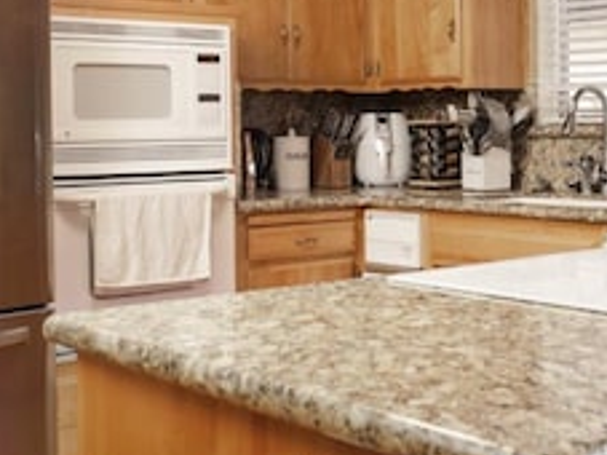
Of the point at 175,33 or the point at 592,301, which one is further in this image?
the point at 175,33

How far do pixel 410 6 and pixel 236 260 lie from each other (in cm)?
134

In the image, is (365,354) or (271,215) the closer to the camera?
(365,354)

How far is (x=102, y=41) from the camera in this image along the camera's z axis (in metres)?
3.51

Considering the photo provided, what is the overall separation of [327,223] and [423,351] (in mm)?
2936

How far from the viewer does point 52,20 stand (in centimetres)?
339

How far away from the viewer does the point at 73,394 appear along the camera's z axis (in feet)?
11.6

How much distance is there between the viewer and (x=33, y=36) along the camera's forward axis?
10.6 ft

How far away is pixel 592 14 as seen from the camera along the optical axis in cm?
421

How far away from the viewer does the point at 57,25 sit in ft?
11.2

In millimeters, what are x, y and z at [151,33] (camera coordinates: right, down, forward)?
(-496, -640, 3598)

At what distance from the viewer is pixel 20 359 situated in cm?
331

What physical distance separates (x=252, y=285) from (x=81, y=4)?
115 cm

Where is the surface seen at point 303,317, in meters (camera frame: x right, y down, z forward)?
(0.00, 0.11, 1.43)

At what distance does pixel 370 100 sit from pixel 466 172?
2.86 ft

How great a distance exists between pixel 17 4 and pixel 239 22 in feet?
4.14

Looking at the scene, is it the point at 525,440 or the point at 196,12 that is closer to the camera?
the point at 525,440

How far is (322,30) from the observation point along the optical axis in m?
4.52

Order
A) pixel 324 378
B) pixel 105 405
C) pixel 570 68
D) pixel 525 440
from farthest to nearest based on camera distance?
pixel 570 68, pixel 105 405, pixel 324 378, pixel 525 440

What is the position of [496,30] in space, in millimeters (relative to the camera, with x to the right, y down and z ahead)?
(785, -801, 4332)

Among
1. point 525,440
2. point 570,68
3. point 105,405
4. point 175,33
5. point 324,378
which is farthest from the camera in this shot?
point 570,68

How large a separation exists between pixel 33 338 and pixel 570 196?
194cm

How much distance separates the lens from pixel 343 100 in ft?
16.3
